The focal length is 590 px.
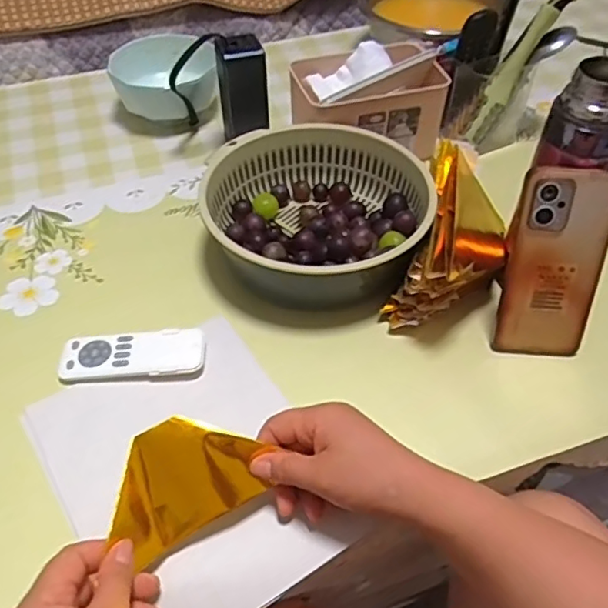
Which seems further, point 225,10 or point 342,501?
point 225,10

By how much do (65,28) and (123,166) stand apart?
2.240 ft

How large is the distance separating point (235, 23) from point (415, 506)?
3.988ft

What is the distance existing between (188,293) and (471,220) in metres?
0.292

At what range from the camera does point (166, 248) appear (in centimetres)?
63.7

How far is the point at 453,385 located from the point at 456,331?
52mm

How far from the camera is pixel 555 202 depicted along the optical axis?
1.532 feet

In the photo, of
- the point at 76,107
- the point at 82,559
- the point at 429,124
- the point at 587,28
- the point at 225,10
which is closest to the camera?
the point at 82,559

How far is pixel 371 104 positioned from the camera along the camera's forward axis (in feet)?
2.172

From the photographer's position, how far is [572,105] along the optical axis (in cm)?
45.2

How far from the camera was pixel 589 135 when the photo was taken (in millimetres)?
454

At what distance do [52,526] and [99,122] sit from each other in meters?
0.557

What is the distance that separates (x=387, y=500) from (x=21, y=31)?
124.4cm

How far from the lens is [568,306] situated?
19.92 inches

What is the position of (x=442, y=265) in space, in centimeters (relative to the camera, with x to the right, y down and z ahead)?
(11.5, -3.1, 48.8)

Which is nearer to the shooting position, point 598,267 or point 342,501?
point 342,501

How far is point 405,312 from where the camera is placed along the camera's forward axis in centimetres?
54.4

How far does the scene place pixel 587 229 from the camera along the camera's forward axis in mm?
474

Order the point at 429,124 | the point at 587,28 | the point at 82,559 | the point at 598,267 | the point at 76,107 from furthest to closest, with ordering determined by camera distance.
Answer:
the point at 587,28
the point at 76,107
the point at 429,124
the point at 598,267
the point at 82,559

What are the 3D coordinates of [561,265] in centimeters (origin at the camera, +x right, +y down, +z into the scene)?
(21.2, -3.2, 48.9)

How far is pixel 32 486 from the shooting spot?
448mm

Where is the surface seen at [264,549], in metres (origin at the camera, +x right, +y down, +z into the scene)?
(-0.029, 0.178, 0.423)

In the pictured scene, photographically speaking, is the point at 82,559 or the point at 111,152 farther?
the point at 111,152
